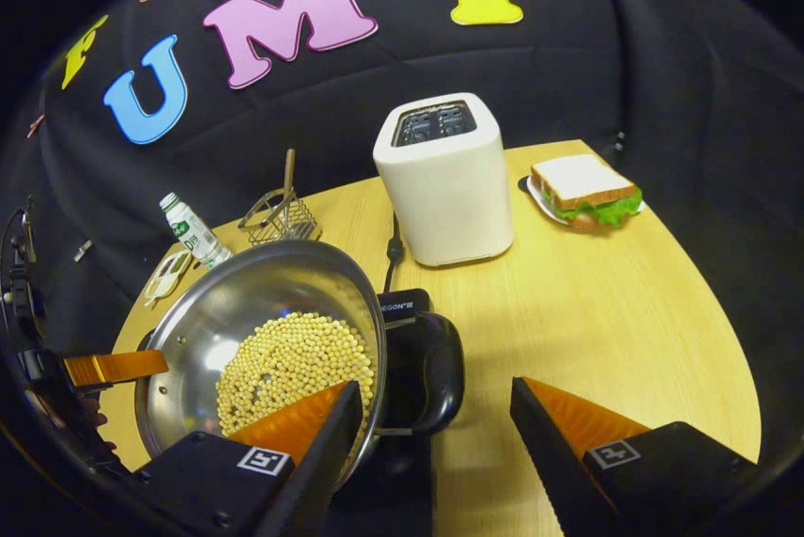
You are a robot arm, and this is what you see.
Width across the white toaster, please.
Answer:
about 11.7 centimetres
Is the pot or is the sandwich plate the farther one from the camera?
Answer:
the sandwich plate
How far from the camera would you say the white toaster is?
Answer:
about 26.6 centimetres
